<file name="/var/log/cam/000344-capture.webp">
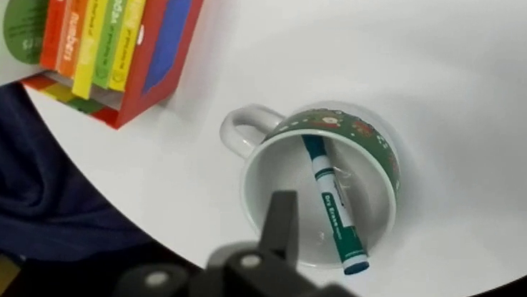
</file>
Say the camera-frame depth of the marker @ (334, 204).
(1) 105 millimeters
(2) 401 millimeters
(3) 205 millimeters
2

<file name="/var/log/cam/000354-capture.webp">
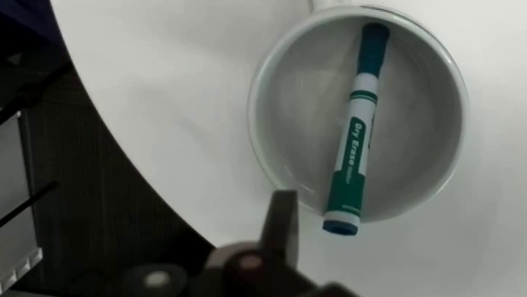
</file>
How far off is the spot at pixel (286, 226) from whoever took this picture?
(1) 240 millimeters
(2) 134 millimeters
2

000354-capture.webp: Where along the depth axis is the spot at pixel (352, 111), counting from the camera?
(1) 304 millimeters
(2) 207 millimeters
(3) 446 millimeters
1

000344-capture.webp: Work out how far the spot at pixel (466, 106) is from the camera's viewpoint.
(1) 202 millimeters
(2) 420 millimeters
2

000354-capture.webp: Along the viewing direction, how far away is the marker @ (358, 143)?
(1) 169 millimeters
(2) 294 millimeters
2

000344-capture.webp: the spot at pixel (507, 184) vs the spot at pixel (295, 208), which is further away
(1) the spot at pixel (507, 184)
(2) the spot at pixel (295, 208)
1

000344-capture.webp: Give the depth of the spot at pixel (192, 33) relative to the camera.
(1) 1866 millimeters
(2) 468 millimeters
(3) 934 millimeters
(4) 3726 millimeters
2

